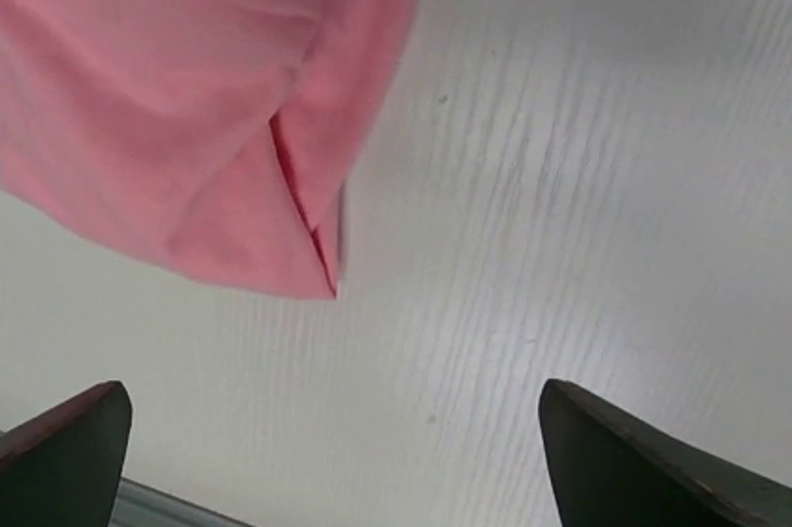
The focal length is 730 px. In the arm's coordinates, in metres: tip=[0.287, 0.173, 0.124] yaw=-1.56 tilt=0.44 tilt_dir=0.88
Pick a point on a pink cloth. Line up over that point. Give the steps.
Pink cloth: pixel (177, 32)
Spot straight below the gripper: (451, 183)
Error right in the image ≈ -0.077 m
Error up in the image ≈ 0.049 m
Image right, in the arm's axes = (cos(yaw), sin(yaw)) = (cos(-1.56), sin(-1.56)) = (0.011, -1.000)
Image up, in the arm's axes = (-sin(yaw), cos(yaw)) = (1.000, 0.011)
Move = error right × image right + error up × image up = -0.077 × (0.011, -1.000) + 0.049 × (1.000, 0.011) = (0.048, 0.078) m
Goal = tip + move = (0.287, 0.173) + (0.048, 0.078) = (0.335, 0.251) m
Distance to move = √(0.048² + 0.078²) = 0.092 m
Lined up already (within 0.02 m)? 0.092 ≥ 0.02, so no
